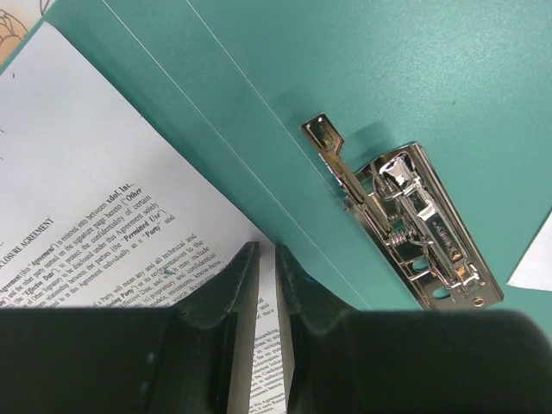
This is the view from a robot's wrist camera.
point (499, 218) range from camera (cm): 13.9
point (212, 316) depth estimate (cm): 7.1
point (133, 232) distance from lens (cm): 14.8
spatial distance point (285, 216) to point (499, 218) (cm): 8.9
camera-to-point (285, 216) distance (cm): 14.2
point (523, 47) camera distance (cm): 10.7
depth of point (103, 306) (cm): 17.9
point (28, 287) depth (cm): 16.6
